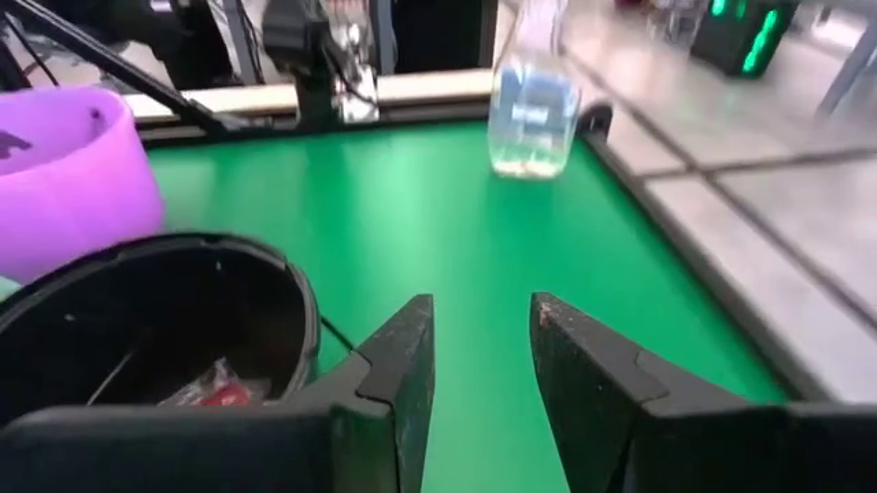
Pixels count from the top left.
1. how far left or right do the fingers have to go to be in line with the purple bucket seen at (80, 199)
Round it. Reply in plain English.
The left/right displacement of the purple bucket seen at (80, 199) relative to the tool tip is 0.31 m to the left.
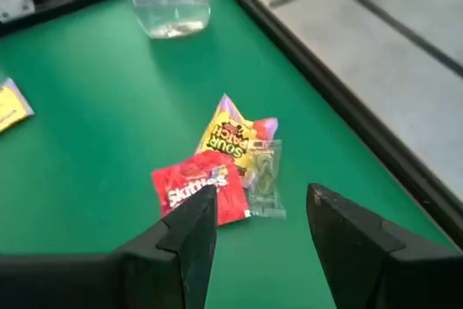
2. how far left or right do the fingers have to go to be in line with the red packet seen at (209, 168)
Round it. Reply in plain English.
The left/right displacement of the red packet seen at (209, 168) relative to the tool tip is 0.03 m to the left.
